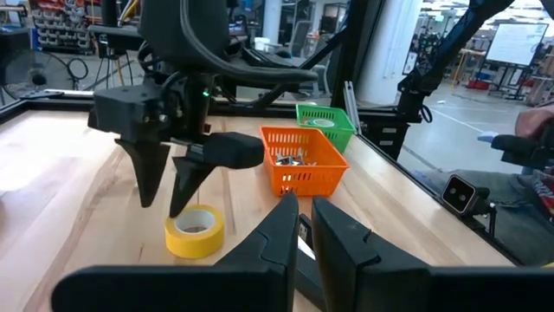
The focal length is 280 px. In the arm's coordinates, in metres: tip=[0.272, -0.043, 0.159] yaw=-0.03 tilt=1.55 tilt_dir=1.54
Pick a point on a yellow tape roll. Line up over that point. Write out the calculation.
Yellow tape roll: pixel (195, 233)
Going straight down, the gripper lands: below the image
Gap right in the image ≈ -0.087 m
Gap up in the image ≈ 0.146 m
Image right, in the arm's axes = (cos(yaw), sin(yaw)) = (cos(-0.03), sin(-0.03)) = (1.000, -0.030)
Image up, in the arm's axes = (-sin(yaw), cos(yaw)) = (0.030, 1.000)
Move = gap right · image right + gap up · image up = -0.087 · (1.000, -0.030) + 0.146 · (0.030, 1.000) = (-0.083, 0.149) m
Target = tip + move = (0.272, -0.043) + (-0.083, 0.149) = (0.189, 0.106) m
Length of the move = √((-0.083)² + 0.149²) = 0.171 m
Lined up to begin with (within 0.02 m)? 0.171 ≥ 0.02, so no
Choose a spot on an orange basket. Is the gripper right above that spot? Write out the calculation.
Orange basket: pixel (298, 177)
Going straight down, the gripper lands: below the image
Gap right in the image ≈ 0.023 m
Gap up in the image ≈ 0.256 m
Image right, in the arm's axes = (cos(yaw), sin(yaw)) = (cos(-0.03), sin(-0.03)) = (1.000, -0.030)
Image up, in the arm's axes = (-sin(yaw), cos(yaw)) = (0.030, 1.000)
Move = gap right · image right + gap up · image up = 0.023 · (1.000, -0.030) + 0.256 · (0.030, 1.000) = (0.031, 0.255) m
Target = tip + move = (0.272, -0.043) + (0.031, 0.255) = (0.303, 0.212) m
Length of the move = √(0.031² + 0.255²) = 0.257 m
Lined up (within 0.02 m)? 0.257 ≥ 0.02, so no
